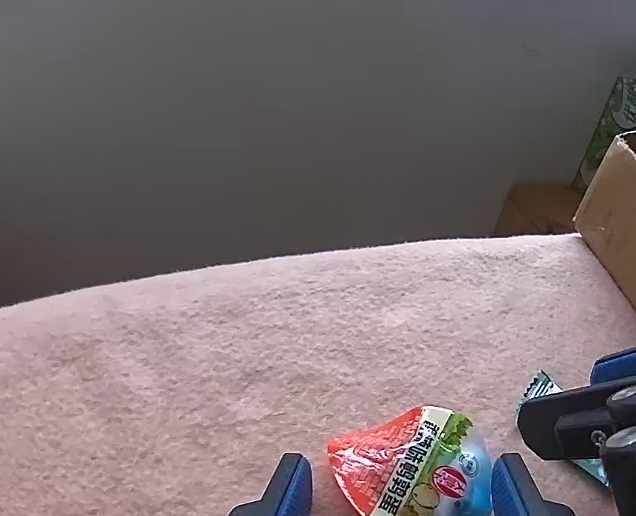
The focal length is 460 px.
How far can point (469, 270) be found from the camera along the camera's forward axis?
7.54 inches

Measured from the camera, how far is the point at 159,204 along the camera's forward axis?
0.621m

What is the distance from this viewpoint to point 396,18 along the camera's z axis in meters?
0.527

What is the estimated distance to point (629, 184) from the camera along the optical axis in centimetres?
17.3

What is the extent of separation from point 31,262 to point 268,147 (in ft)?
1.310

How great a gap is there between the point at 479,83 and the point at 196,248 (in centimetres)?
48.4

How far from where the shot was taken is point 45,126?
0.499 meters

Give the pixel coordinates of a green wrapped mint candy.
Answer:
[539,384]

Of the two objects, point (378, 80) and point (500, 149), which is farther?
point (500, 149)

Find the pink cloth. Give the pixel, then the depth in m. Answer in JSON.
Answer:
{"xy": [114, 410], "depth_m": 0.135}

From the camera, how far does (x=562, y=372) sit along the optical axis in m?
0.151

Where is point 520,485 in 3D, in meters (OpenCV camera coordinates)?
(0.045, 0.051, 0.087)

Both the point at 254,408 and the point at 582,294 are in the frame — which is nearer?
the point at 254,408

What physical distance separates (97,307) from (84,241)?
0.525 m

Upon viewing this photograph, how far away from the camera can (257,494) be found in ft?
0.383

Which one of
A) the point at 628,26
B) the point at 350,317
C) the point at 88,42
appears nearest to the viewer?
the point at 350,317

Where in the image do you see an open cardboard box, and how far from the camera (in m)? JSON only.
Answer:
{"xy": [634, 224], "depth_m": 0.173}

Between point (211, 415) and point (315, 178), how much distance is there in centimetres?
55.5

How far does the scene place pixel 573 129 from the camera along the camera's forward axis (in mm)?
699

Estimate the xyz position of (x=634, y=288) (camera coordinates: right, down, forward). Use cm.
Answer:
(14.7, 0.9, 17.8)
